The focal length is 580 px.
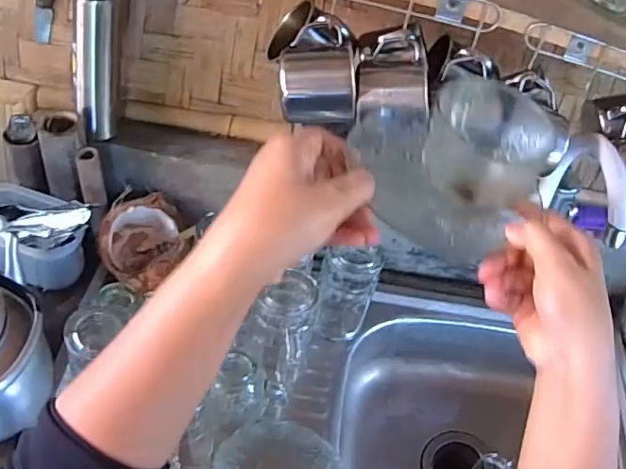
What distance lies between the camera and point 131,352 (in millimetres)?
304

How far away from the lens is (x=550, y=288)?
32.8 centimetres

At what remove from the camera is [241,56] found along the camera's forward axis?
727mm

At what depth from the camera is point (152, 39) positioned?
28.39 inches

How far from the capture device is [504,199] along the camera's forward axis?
0.382 m

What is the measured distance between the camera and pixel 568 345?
12.56 inches

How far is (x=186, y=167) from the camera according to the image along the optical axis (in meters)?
0.728

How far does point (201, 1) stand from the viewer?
68.0cm
